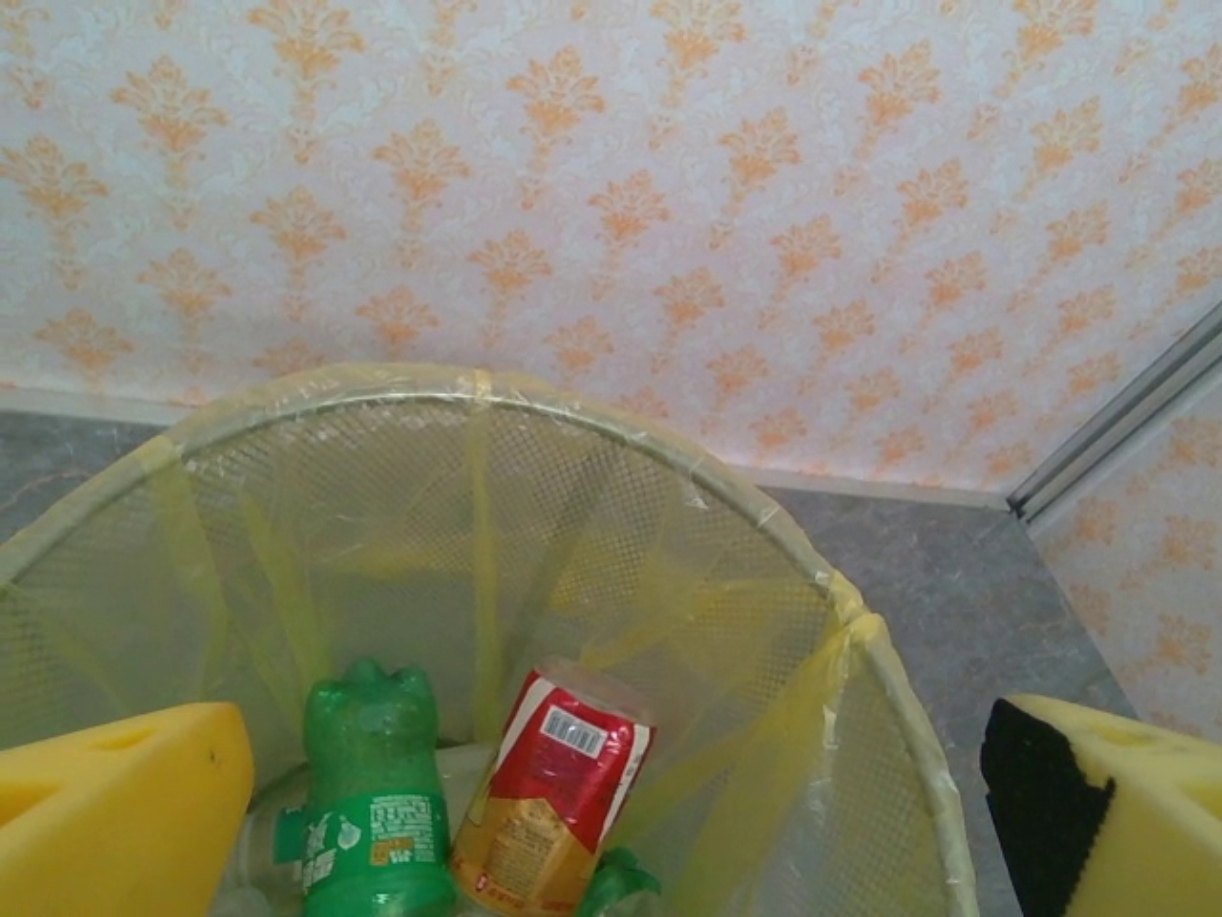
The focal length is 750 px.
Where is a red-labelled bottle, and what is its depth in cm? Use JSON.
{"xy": [554, 765], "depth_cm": 29.5}
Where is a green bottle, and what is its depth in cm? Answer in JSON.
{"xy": [373, 793], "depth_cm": 31.4}
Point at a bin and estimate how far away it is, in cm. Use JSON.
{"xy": [478, 497], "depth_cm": 28.8}
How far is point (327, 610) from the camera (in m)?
0.303
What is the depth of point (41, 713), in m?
0.187
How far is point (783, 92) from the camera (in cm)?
47.5
